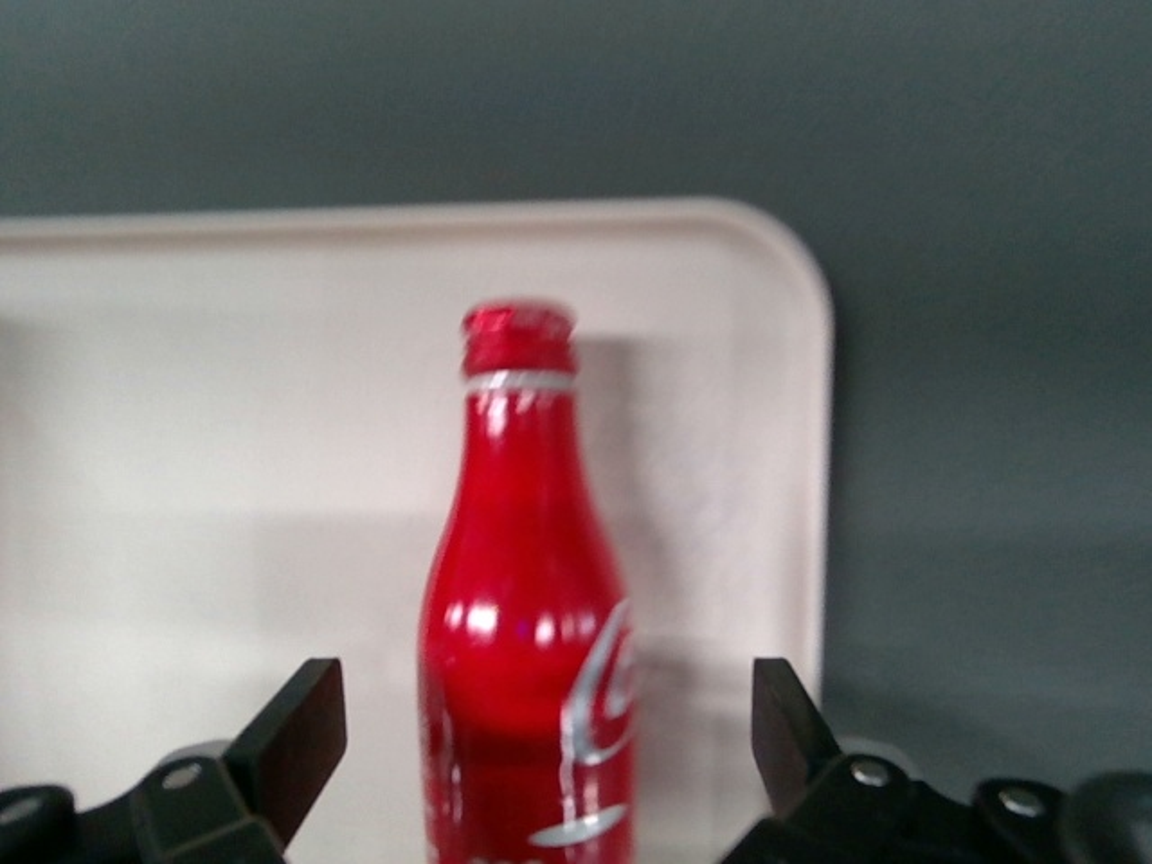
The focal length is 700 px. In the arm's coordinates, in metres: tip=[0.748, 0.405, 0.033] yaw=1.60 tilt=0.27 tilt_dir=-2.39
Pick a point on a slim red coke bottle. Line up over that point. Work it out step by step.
Slim red coke bottle: pixel (524, 614)
Where the gripper would land: (548, 662)
Offset right in the image ~ -0.007 m
Offset up in the image ~ 0.011 m
Image right, in the arm's axes = (cos(yaw), sin(yaw)) = (cos(1.60), sin(1.60)) = (-0.029, 1.000)
Image up, in the arm's axes = (-sin(yaw), cos(yaw)) = (-1.000, -0.029)
Move = offset right * image right + offset up * image up = -0.007 * (-0.029, 1.000) + 0.011 * (-1.000, -0.029) = (-0.011, -0.007) m
Goal = tip + move = (0.748, 0.405) + (-0.011, -0.007) = (0.737, 0.398) m
Distance to move = sqrt((-0.011)**2 + (-0.007)**2) = 0.013 m
Lined up already (within 0.02 m)? 0.013 < 0.02, so yes
